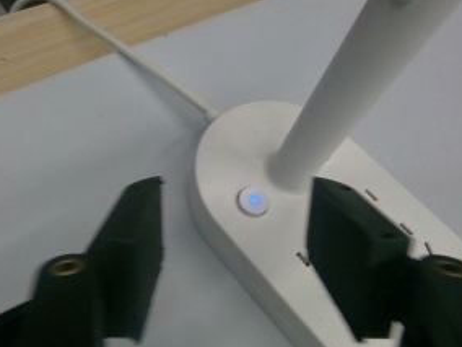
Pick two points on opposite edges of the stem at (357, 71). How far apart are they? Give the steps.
Actual size ≈ 2.2 cm
Edge pixels: (335, 52), (383, 93)
Size in the image = √((383 - 335)² + (93 - 52)²) = 63 px
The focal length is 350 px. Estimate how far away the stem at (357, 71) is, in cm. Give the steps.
Depth = focal length × actual size / size in the image = 350 × 2.2 / 63 = 12.2 cm
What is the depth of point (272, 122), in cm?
20.3
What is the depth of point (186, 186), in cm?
21.0
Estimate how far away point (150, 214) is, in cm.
8.6
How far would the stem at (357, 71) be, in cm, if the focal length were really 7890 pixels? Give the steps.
Depth = focal length × actual size / size in the image = 7890 × 2.2 / 63 = 275.5 cm
